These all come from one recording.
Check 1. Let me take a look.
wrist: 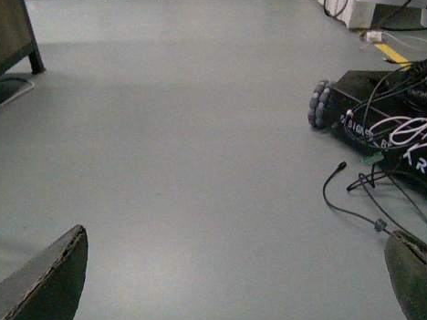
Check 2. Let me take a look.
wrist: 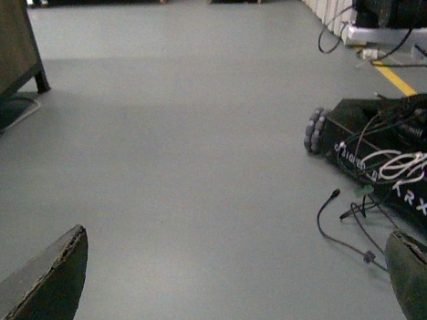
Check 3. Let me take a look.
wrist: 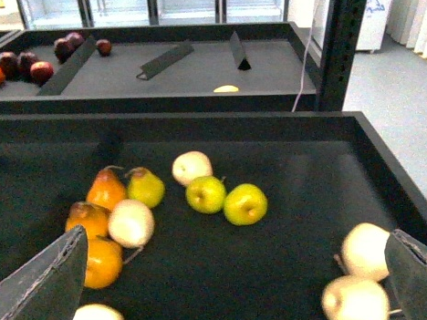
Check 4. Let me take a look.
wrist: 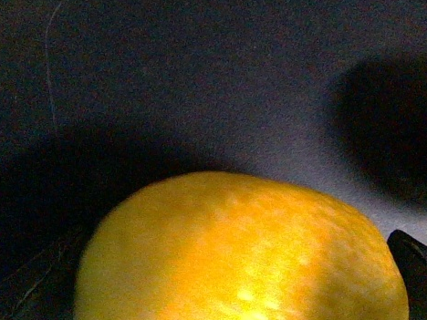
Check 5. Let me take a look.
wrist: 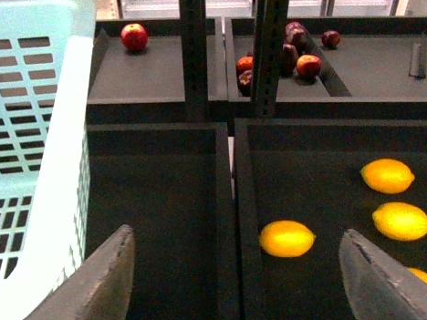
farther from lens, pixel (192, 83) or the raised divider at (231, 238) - Pixel (192, 83)
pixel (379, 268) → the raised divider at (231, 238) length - 48.6 cm
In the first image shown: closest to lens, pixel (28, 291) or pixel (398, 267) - Pixel (28, 291)
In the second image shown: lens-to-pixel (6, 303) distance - 6.8 cm
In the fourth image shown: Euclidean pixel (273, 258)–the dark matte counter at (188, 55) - 7.8 cm
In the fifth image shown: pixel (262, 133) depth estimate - 80.3 cm
